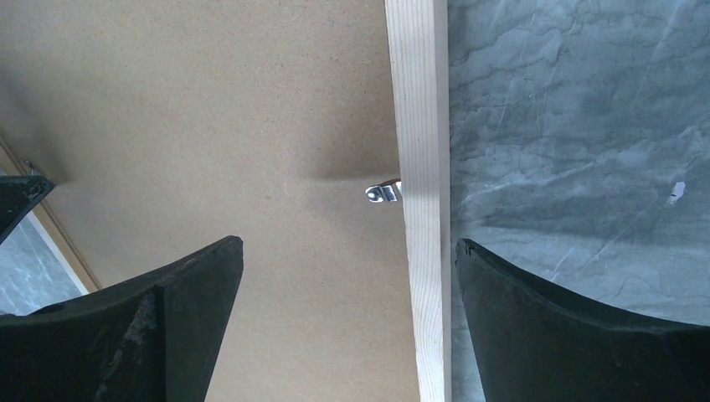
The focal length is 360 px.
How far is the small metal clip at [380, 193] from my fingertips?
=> 3.1 centimetres
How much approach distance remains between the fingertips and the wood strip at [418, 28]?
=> 3.9 centimetres
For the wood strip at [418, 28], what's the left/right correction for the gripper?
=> 2.4 centimetres to the right
